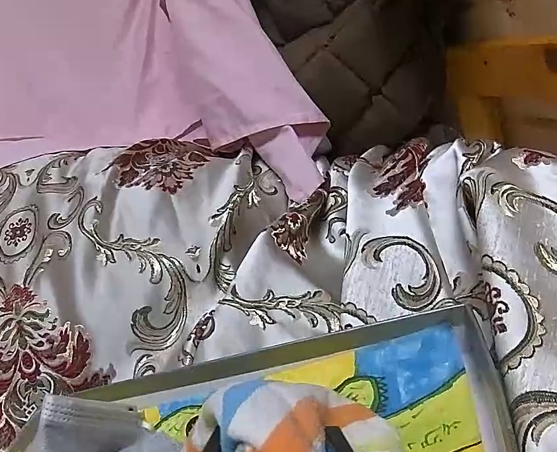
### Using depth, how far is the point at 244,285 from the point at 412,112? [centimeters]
27.5

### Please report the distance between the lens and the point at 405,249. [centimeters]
35.3

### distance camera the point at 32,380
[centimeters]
40.9

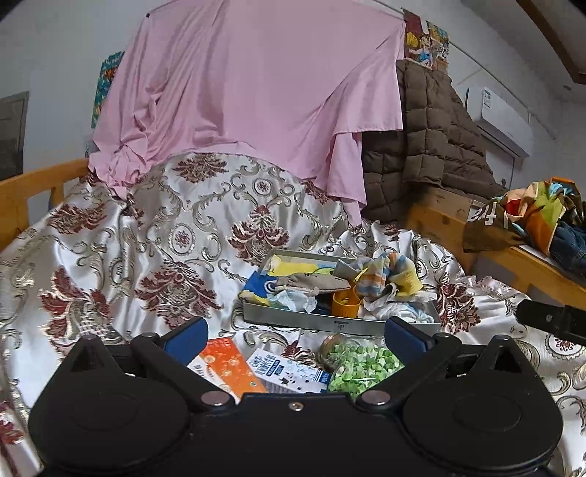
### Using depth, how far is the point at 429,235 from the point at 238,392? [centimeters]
74.1

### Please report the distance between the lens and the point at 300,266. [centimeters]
65.7

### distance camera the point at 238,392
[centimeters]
25.5

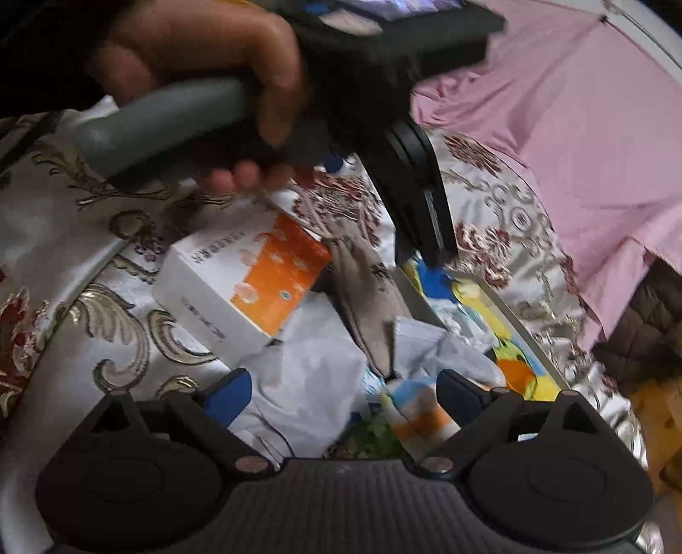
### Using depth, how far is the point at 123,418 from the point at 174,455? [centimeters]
2.8

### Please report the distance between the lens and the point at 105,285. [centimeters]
13.2

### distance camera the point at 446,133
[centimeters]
70.0

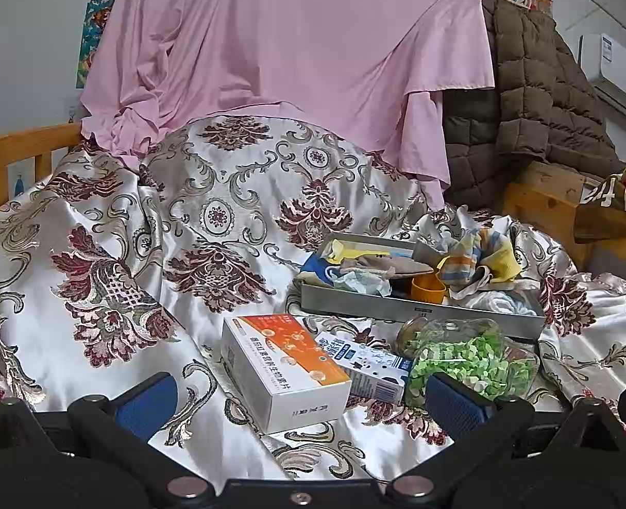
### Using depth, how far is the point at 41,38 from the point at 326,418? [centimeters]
151.6

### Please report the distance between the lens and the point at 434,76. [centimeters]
93.1

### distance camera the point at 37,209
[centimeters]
37.2

